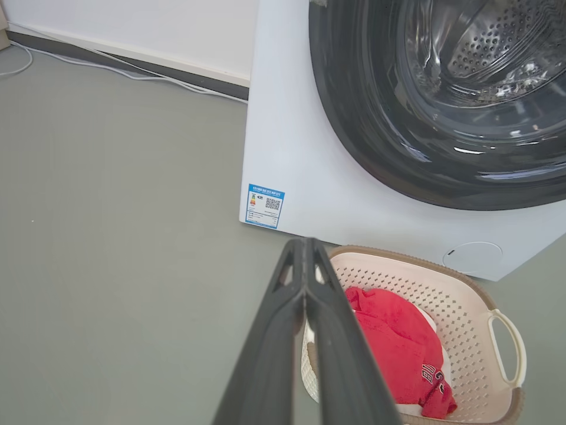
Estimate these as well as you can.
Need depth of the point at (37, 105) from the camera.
About 90.6 cm

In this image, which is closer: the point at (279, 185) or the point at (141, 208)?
The point at (279, 185)

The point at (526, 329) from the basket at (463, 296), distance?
About 34.5 cm

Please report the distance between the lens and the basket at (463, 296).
About 49.2 cm

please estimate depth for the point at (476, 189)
About 43.8 cm

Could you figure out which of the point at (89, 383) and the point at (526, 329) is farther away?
The point at (526, 329)

